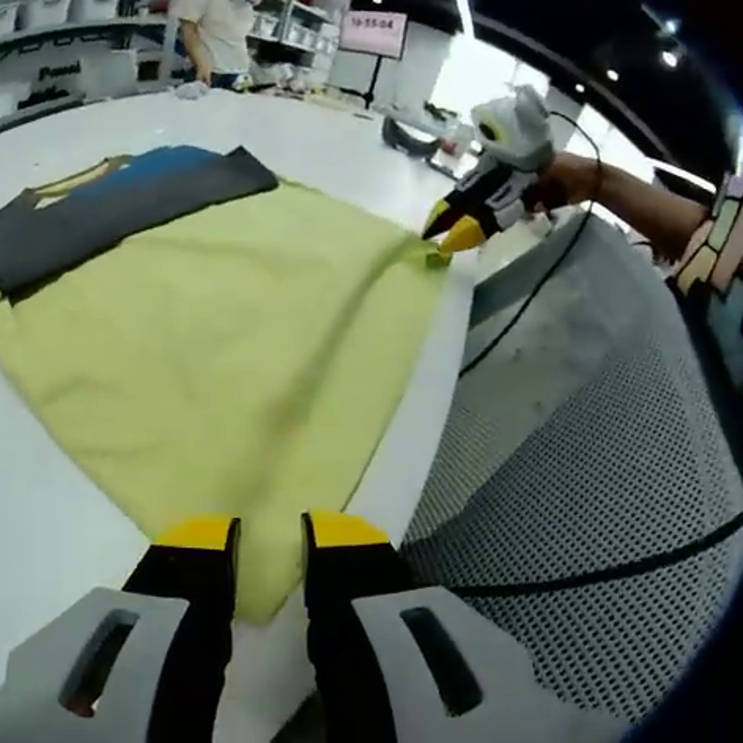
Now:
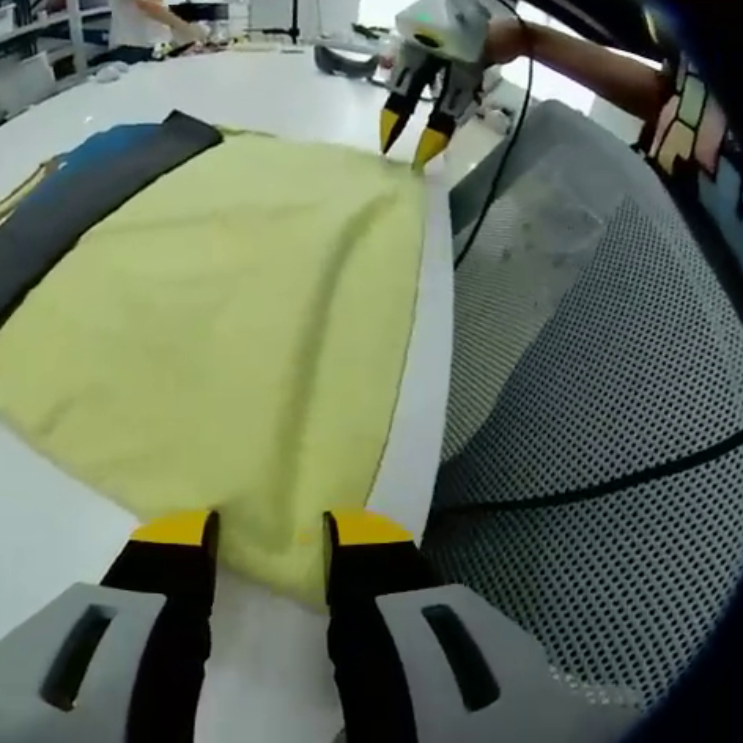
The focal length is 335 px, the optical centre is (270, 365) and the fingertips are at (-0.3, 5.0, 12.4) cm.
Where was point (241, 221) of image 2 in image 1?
[275, 267]
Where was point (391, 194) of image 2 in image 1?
[415, 271]
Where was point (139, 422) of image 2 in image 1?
[138, 421]
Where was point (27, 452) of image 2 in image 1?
[26, 417]
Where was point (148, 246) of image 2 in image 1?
[185, 266]
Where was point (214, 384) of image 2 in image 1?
[213, 404]
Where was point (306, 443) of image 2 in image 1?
[283, 472]
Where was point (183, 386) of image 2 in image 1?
[185, 399]
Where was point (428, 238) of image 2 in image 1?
[441, 317]
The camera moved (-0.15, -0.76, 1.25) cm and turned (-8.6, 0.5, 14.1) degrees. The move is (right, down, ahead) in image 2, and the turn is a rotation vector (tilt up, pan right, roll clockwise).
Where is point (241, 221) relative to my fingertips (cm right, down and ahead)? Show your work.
Match in image 1: (275, 267)
Lens distortion: too large to triangulate
Depth ≈ 21.3 cm
Right of the camera ≈ -2.0 cm
Down from the camera ≈ -9.9 cm
Offset = (right, down, depth) − fingertips = (-2.0, -9.9, 21.3) − (-0.3, 5.0, 12.4) = (-1.7, -14.9, 8.9) cm
Would the fingertips close on that exact spot? no
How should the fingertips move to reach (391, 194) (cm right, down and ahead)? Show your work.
Match in image 1: (415, 271)
Lens distortion: too large to triangulate
Depth ≈ 24.4 cm
Right of the camera ≈ 10.3 cm
Down from the camera ≈ -14.6 cm
Offset = (right, down, depth) − fingertips = (10.3, -14.6, 24.4) − (-0.3, 5.0, 12.4) = (10.6, -19.6, 12.0) cm
Would the fingertips close on that exact spot? no
